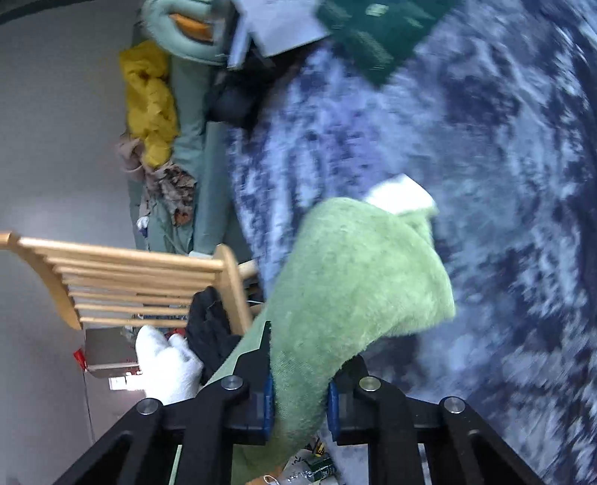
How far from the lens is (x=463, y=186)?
4.89 inches

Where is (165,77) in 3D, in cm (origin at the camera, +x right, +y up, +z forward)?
(-41.7, 56.7, 65.6)

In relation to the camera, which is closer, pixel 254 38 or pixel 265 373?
pixel 265 373

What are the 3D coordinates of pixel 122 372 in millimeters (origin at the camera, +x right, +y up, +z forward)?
(-2060, -1323, 2558)

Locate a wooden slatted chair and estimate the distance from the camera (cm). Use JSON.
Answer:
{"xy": [131, 284], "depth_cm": 47.0}

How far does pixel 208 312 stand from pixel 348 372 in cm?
39.9

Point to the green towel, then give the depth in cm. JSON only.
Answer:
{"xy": [358, 269], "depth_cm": 7.9}

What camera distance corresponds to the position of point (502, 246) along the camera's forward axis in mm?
109

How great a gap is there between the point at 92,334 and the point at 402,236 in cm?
351.7

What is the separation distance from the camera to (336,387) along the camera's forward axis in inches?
2.68

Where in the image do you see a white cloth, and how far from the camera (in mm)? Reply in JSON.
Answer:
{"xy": [168, 362], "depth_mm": 370}

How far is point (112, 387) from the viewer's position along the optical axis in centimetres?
353.1

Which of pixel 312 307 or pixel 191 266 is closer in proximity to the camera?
pixel 312 307

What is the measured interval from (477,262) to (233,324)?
1.251 feet

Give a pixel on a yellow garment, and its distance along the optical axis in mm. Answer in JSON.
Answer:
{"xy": [149, 101], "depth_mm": 664}

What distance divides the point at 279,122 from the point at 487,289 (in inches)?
11.21

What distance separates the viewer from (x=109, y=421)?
3.183 m

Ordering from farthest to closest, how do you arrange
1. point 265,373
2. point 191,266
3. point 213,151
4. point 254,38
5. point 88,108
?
point 88,108, point 213,151, point 191,266, point 254,38, point 265,373

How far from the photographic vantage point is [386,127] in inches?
6.51

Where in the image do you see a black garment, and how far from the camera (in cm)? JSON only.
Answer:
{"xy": [209, 328], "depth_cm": 41.1}

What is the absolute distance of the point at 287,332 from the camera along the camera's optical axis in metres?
0.081

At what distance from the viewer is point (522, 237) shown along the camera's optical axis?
0.098m
